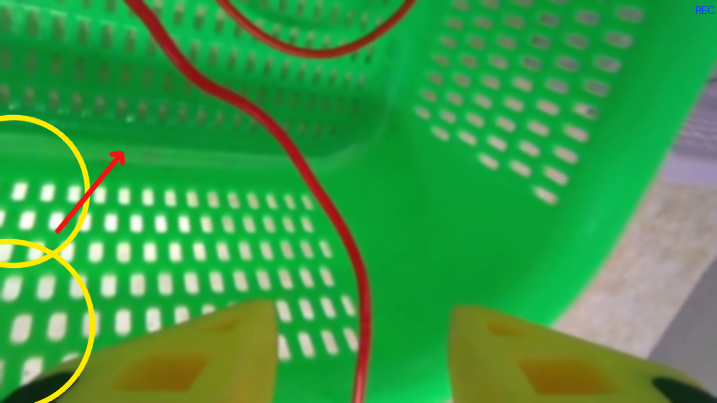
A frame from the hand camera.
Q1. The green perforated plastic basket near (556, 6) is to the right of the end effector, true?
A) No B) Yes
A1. B)

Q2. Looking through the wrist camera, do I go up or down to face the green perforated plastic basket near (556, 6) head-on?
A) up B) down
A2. A)

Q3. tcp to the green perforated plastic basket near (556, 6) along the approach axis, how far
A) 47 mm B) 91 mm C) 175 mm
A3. B)

